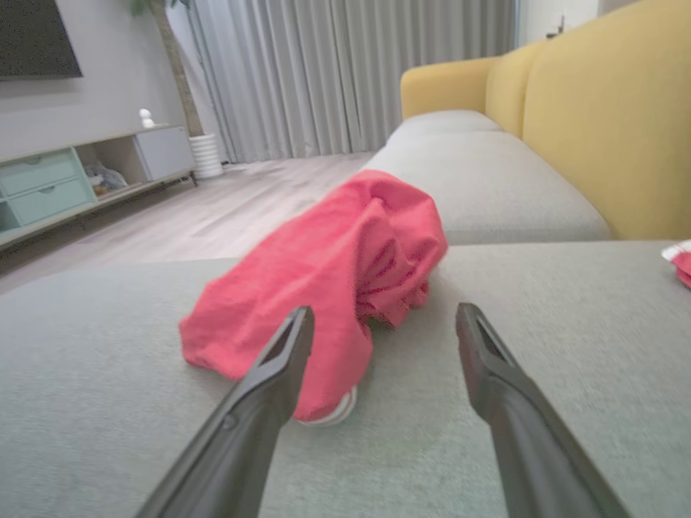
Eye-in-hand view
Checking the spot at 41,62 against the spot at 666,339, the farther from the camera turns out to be the spot at 41,62.
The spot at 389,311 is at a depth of 243 millimetres.
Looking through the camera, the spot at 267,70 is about 3601 millimetres away.
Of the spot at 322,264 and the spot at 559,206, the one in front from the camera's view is the spot at 322,264.
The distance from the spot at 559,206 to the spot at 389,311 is 494 millimetres.
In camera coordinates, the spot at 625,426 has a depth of 171 millimetres.
